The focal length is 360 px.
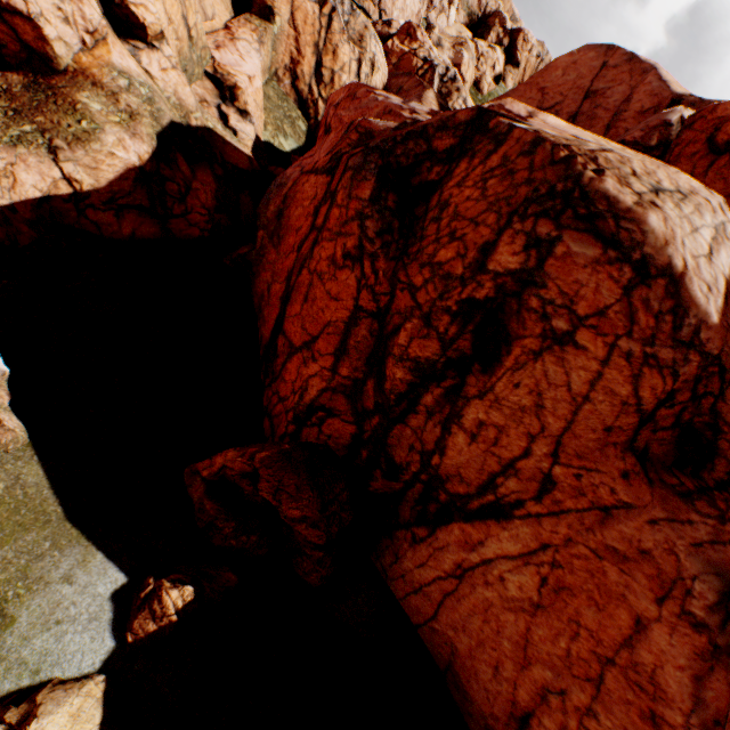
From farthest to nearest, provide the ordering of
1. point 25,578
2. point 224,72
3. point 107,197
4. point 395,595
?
point 224,72 > point 107,197 > point 395,595 > point 25,578

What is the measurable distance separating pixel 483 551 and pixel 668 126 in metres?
22.6

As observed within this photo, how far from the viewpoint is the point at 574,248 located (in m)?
7.95

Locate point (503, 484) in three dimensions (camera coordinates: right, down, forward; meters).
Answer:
(3.60, 3.10, 9.48)

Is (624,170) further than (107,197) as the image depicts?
No

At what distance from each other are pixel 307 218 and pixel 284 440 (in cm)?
769

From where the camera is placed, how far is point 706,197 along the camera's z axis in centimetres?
888

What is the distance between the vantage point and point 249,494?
10141 millimetres

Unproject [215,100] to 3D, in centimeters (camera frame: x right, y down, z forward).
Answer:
(-830, -1462, 2020)

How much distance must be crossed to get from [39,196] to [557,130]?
16.7 meters

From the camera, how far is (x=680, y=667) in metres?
7.60

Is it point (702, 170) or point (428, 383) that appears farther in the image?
point (702, 170)

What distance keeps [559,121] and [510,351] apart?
25.4ft

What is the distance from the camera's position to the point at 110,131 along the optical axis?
1345 centimetres

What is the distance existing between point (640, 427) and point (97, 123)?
1961 cm

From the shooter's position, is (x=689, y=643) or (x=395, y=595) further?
(x=395, y=595)

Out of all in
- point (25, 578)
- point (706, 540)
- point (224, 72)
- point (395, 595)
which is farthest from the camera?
point (224, 72)

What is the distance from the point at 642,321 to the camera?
7805 mm

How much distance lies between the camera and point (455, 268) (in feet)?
28.6

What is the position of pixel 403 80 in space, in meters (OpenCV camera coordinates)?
(3.35, -24.97, 32.03)

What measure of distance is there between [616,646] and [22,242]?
19820mm

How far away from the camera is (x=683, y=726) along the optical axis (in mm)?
7398

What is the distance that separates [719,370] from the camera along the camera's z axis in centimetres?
791
